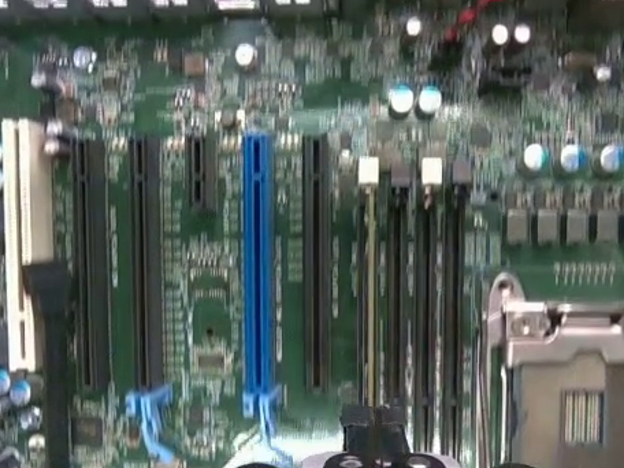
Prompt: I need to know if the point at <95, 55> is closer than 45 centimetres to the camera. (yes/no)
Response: yes

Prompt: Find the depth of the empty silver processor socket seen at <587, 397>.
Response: Approximately 18.4 centimetres.

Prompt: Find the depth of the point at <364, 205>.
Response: That's 19.1 centimetres.

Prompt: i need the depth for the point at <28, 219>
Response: Looks like 19.0 centimetres.

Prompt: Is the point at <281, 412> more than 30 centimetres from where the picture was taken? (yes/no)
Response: no

